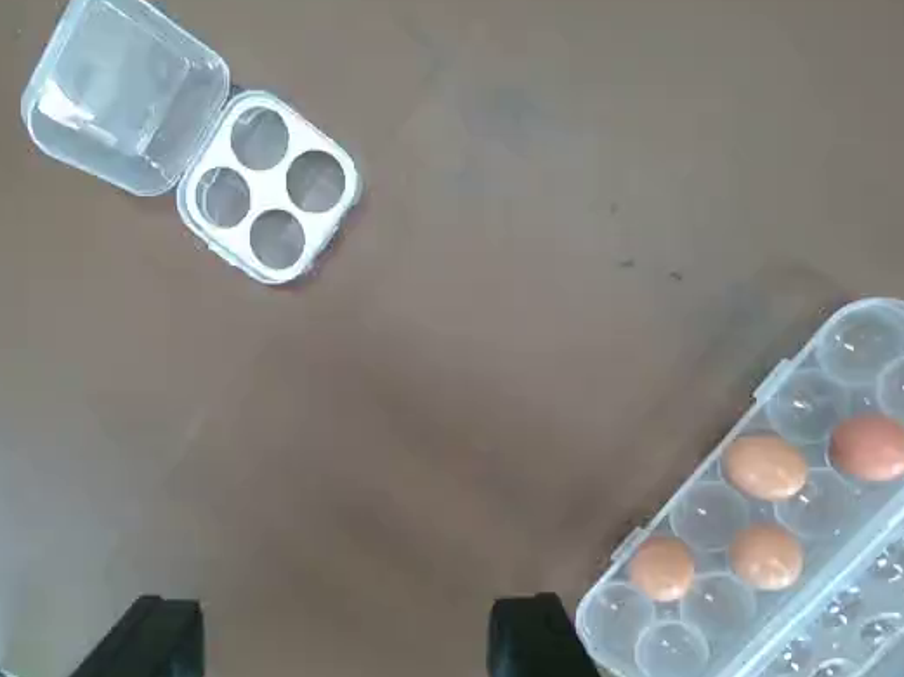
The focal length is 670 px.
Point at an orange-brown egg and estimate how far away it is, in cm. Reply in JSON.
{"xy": [660, 568], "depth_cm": 44.4}
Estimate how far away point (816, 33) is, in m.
0.41
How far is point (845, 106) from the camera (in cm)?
41.6
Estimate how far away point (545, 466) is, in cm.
48.8
